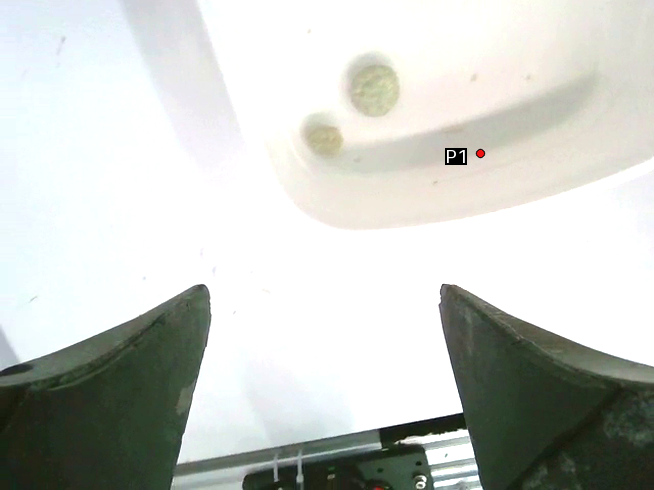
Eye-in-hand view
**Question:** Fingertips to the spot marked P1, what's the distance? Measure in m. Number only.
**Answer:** 0.216

